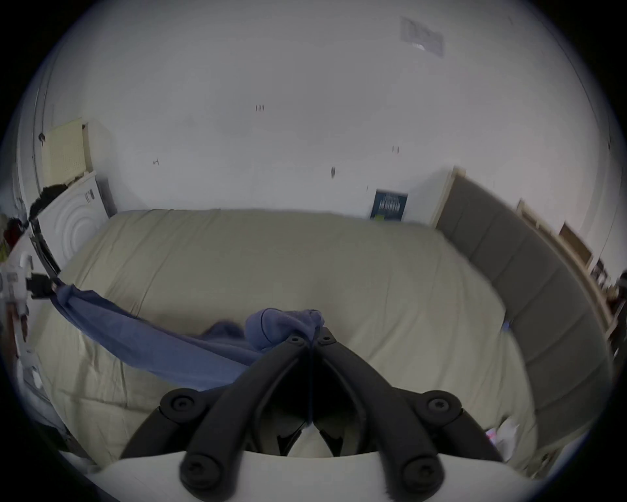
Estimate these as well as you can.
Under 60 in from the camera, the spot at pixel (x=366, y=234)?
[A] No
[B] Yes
B
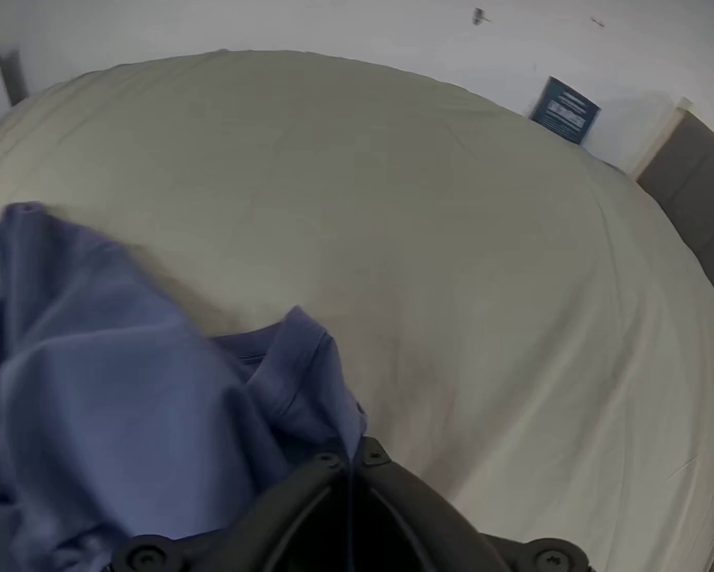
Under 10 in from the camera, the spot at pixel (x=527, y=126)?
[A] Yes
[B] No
B
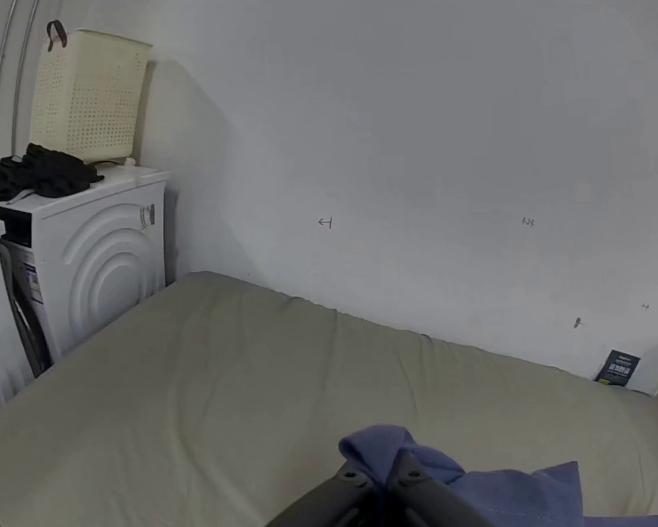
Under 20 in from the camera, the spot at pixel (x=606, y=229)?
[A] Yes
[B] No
B
